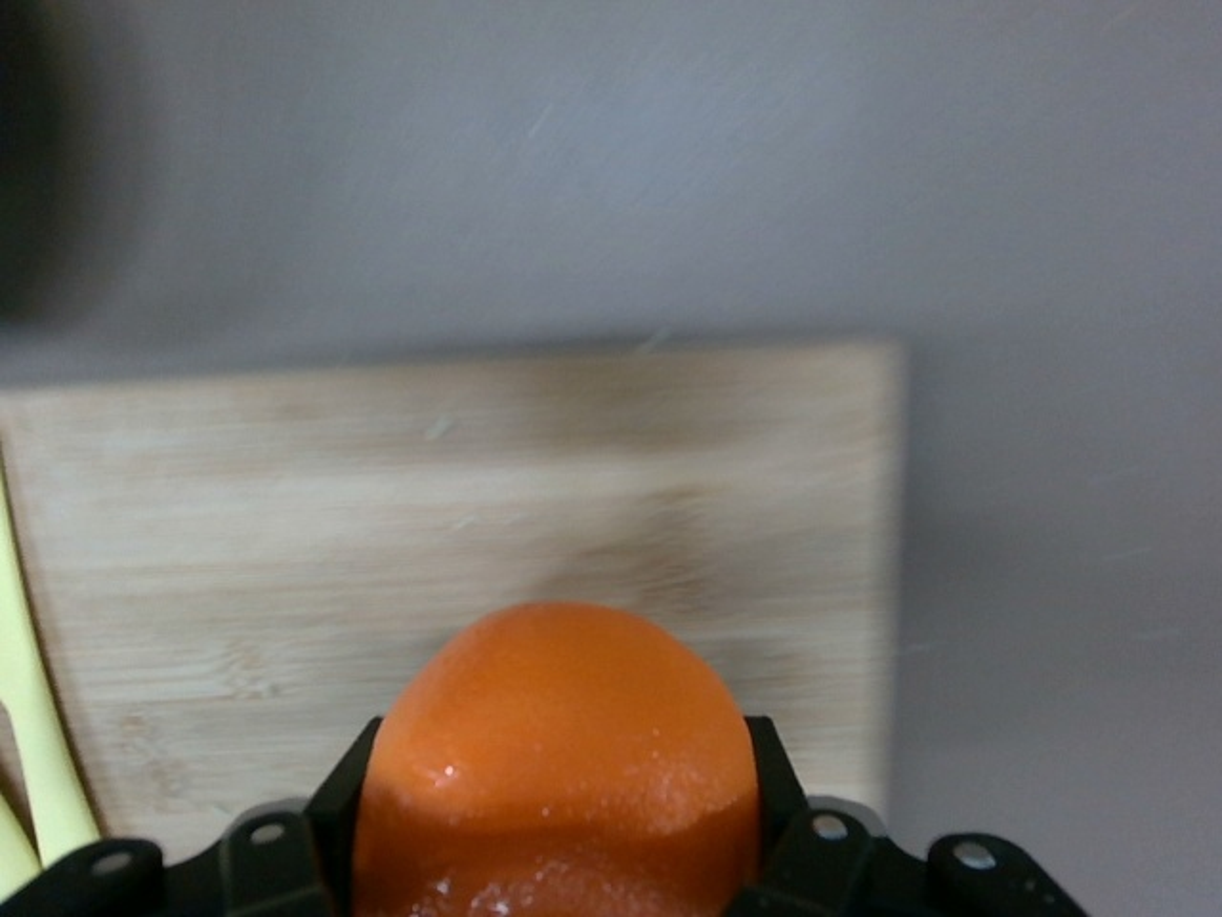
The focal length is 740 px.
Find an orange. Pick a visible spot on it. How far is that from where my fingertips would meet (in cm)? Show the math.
Where the fingertips would meet: pixel (570, 746), depth ≈ 16.4 cm
Orange: pixel (562, 768), depth ≈ 10.9 cm
Forward = object depth - fingertip depth = 10.9 - 16.4 = -5.5 cm
Right of the fingertips ≈ 0.2 cm
Down from the fingertips ≈ -1.8 cm
Total distance = √(forward² + right² + down²) = √((-5.5)² + 0.2² + (-1.8)²) = 5.8 cm
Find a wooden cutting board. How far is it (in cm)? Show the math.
Position in the image: (256, 549)
Opposite edges: (40, 629), (892, 571)
Apparent size = √((892 - 40)² + (629 - 571)²) = 854 px
Real size ≈ 23.4 cm
Depth = focal length × real size / apparent size = 740 × 23.4 / 854 = 20.3 cm
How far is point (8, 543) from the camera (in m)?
0.194
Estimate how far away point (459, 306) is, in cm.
19.5
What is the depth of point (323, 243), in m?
0.190
